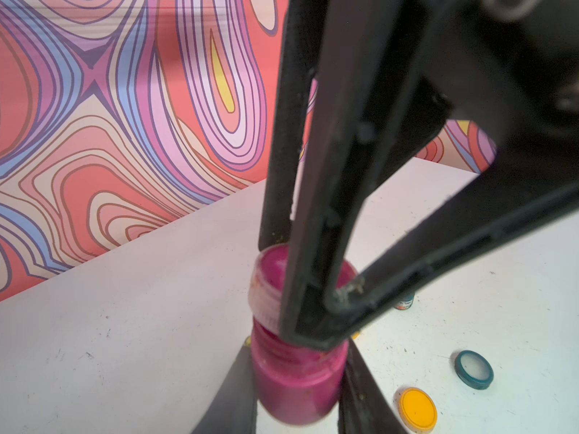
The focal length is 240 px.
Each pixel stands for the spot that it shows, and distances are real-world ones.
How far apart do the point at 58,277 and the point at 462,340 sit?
0.633 meters

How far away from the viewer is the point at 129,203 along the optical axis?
494 mm

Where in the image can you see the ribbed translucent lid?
(263, 297)

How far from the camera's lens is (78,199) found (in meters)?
0.438

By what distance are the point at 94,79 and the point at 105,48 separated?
5.0cm

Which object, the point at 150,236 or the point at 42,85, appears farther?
the point at 150,236

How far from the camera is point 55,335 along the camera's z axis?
34.8 cm

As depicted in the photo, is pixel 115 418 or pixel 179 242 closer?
pixel 115 418

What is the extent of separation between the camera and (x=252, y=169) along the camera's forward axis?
0.656 m

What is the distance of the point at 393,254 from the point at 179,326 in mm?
357

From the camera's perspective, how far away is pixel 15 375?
31.0 centimetres

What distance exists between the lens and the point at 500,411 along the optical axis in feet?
0.771

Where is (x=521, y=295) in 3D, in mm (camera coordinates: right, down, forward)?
(318, 100, 328)

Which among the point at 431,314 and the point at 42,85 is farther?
the point at 42,85

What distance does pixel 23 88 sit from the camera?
0.354 meters

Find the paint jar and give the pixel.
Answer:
(296, 378)

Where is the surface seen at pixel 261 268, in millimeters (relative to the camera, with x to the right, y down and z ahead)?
(-8, 14, 73)

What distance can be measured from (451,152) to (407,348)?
0.584m

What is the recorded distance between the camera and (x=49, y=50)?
1.171 ft
